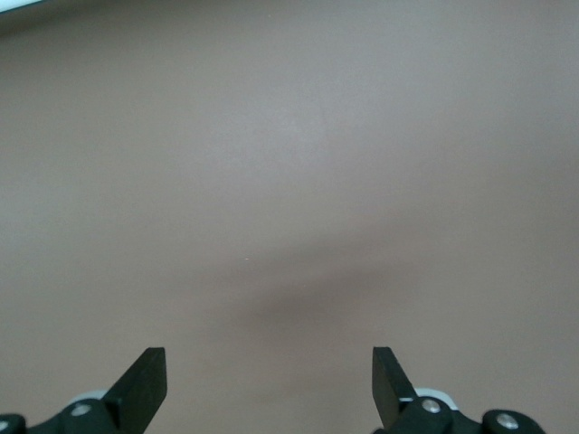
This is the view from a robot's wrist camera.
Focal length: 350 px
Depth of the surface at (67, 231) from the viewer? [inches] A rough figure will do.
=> 22
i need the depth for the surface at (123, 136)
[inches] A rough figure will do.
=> 22
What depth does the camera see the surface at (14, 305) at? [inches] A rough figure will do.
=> 23
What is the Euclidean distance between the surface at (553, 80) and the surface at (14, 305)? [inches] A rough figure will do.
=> 37
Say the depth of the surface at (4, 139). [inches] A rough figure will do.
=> 22
